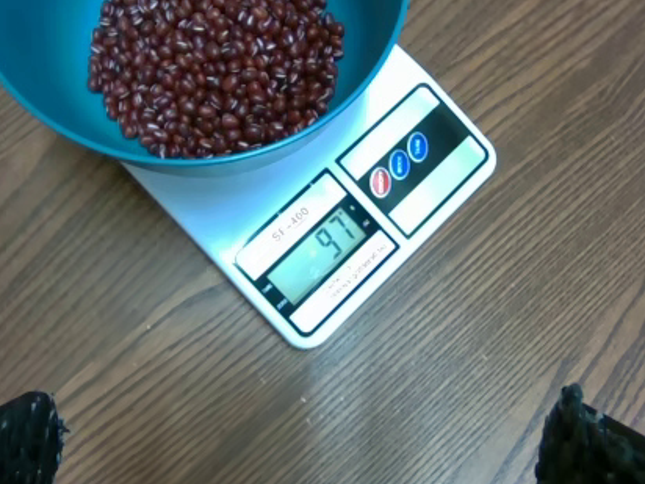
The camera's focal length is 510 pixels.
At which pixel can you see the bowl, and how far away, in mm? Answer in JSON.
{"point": [27, 85], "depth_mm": 186}
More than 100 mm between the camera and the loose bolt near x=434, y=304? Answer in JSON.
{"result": null}
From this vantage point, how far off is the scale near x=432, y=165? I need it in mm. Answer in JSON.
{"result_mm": 272}
